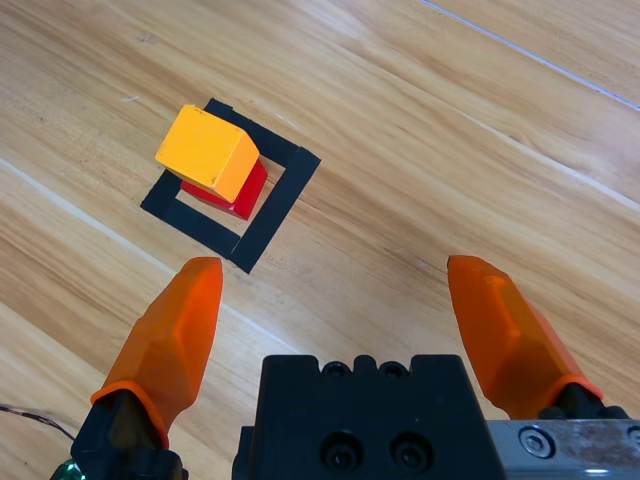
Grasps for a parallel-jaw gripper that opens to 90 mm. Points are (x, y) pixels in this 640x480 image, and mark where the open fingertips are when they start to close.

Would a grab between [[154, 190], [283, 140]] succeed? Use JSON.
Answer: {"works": true}

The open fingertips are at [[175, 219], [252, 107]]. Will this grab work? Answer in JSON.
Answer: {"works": true}

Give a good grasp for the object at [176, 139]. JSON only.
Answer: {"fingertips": [[192, 214], [242, 115]]}

